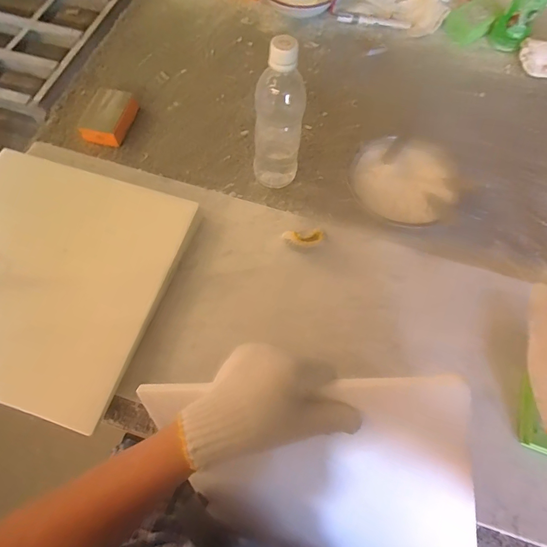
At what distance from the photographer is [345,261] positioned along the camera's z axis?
1.651 ft

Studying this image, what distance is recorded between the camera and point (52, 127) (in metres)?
0.59

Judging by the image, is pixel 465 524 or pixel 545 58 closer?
pixel 465 524

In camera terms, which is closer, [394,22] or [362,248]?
[362,248]

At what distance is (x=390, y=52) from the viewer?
27.01 inches

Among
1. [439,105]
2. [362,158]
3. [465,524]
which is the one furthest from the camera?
[439,105]

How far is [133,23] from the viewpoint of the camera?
0.71 m

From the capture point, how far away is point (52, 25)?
5.033ft

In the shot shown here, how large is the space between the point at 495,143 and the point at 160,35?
634mm

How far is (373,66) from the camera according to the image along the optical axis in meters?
0.67

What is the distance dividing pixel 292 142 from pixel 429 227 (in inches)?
8.76

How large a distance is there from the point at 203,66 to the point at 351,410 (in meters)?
0.64

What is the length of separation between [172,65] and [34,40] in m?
1.37

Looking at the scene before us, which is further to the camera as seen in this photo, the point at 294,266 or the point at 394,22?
the point at 394,22

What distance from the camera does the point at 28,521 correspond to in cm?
25.6

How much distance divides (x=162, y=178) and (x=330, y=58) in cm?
38.7

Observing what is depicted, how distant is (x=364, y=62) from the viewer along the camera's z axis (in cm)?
67.6

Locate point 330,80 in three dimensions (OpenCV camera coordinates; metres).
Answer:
(0.101, -0.343, 0.653)

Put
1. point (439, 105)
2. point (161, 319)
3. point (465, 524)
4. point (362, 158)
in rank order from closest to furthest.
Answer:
1. point (465, 524)
2. point (161, 319)
3. point (362, 158)
4. point (439, 105)

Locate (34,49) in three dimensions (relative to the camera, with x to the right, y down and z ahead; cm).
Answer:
(-100.7, -94.2, 154.5)

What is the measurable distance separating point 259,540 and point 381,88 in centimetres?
71.5

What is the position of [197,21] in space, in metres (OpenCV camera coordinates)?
(-0.145, -0.482, 0.702)

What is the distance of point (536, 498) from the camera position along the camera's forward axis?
384 millimetres
